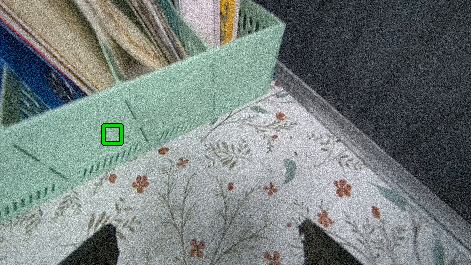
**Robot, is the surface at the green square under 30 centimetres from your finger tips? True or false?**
true

